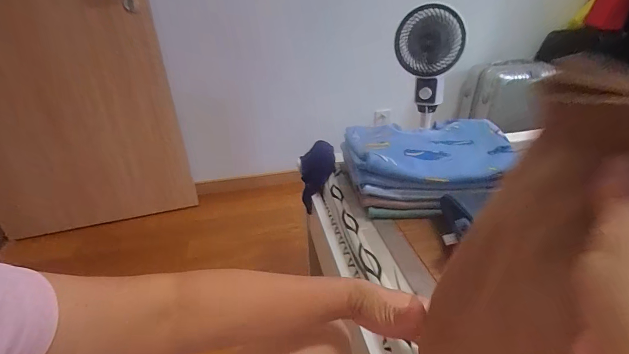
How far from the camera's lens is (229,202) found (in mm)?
1475

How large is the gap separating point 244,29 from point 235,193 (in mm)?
953

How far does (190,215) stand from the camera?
1.400 meters

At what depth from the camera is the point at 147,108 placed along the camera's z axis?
1.249 meters

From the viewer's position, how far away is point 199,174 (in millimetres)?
1542

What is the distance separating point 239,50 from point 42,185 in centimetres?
107.9

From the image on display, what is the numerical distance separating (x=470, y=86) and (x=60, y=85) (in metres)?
1.722

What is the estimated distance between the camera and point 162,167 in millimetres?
1422

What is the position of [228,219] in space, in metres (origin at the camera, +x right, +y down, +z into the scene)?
(-0.372, 0.186, 1.388)

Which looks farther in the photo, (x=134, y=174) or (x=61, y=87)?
(x=134, y=174)

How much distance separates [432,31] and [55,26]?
1.232m

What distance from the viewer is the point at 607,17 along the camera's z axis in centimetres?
132.6

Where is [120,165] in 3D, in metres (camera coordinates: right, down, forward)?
(-0.834, -0.051, 1.374)

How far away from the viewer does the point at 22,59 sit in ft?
3.658

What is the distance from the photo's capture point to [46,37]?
108.7 cm

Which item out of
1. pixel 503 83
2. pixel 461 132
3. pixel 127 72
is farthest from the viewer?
pixel 503 83

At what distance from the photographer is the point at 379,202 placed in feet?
2.179

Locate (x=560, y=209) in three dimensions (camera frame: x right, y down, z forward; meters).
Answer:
(0.147, 0.019, 0.191)

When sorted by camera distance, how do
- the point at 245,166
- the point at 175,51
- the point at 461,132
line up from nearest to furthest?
1. the point at 461,132
2. the point at 175,51
3. the point at 245,166

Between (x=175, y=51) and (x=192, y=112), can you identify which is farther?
(x=192, y=112)

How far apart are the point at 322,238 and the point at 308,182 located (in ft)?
1.280

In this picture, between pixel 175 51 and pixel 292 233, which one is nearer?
pixel 175 51

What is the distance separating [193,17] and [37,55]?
0.724 m
